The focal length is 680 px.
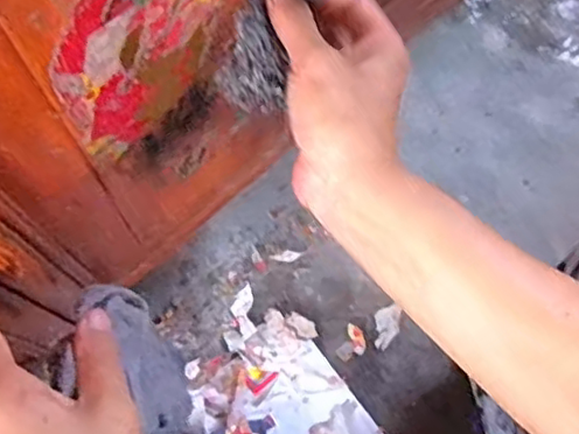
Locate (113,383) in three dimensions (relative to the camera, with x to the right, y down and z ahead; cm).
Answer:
(-8.2, 7.7, 33.2)

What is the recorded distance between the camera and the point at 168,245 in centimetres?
62.2

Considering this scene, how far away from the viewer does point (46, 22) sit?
0.913ft

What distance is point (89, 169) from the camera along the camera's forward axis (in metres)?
0.408

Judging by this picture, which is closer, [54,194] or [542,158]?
[54,194]

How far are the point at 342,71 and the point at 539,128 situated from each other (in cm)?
64.7

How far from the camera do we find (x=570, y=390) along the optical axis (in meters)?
0.345

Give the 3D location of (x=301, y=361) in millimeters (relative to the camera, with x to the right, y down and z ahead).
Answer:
(15, 166, 811)

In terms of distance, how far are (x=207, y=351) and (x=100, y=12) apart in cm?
57.5

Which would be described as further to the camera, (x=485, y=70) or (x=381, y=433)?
(x=485, y=70)

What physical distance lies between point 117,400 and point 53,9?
0.576ft

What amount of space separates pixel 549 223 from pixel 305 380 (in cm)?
37.6

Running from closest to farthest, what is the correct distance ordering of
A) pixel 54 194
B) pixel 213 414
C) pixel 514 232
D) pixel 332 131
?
pixel 332 131 → pixel 54 194 → pixel 213 414 → pixel 514 232

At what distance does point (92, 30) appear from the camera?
0.304 m

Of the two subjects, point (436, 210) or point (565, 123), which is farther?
point (565, 123)

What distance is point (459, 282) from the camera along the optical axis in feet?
1.145

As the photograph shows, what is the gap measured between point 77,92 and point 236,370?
0.527 meters

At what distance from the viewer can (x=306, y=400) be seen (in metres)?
0.803

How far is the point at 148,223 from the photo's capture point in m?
0.546

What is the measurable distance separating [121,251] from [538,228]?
565 millimetres

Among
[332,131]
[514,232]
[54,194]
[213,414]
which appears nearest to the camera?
[332,131]

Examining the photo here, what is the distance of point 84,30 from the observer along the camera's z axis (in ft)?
0.984

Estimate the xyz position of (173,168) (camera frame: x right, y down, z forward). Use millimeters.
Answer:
(-85, -37, 505)
